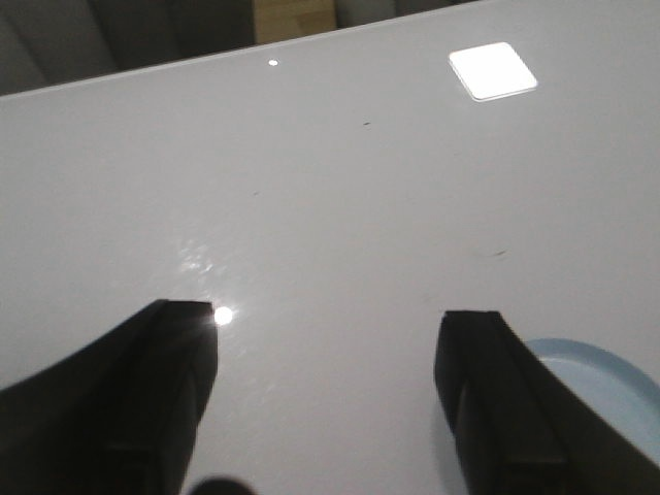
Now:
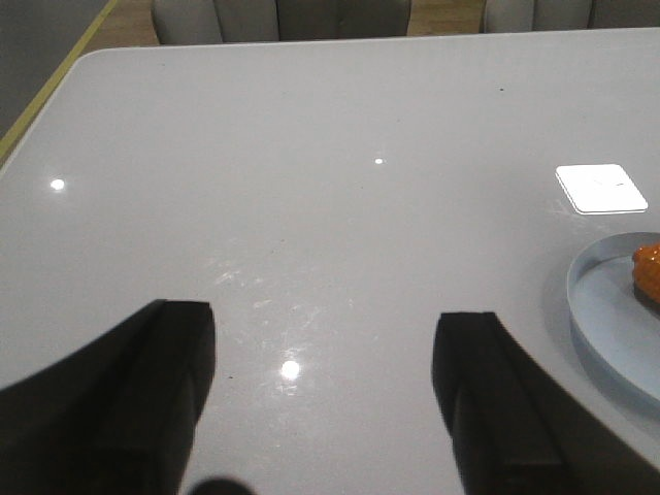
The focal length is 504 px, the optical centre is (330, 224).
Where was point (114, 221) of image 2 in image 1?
out of view
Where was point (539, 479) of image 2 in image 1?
on the gripper
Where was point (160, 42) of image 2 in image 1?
out of view
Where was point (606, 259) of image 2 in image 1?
hidden
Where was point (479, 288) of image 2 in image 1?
[368, 450]
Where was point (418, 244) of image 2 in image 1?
[298, 396]
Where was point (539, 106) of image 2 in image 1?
[415, 152]
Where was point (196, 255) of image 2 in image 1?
hidden
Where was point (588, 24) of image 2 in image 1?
out of view
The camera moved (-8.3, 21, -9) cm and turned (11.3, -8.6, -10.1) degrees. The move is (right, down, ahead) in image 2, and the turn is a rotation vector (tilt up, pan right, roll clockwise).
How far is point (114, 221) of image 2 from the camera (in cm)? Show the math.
Same point in image 1: out of view, so can't triangulate
Depth: about 53.5 cm
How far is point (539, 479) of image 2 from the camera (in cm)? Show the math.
Same point in image 1: it moves with the camera, so can't triangulate
Depth: about 6.9 cm
